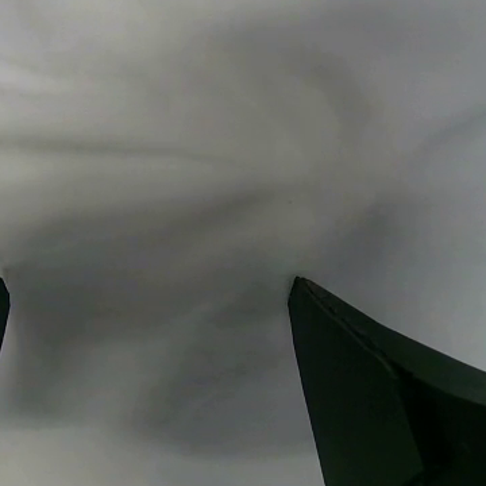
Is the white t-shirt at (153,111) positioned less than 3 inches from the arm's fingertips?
yes
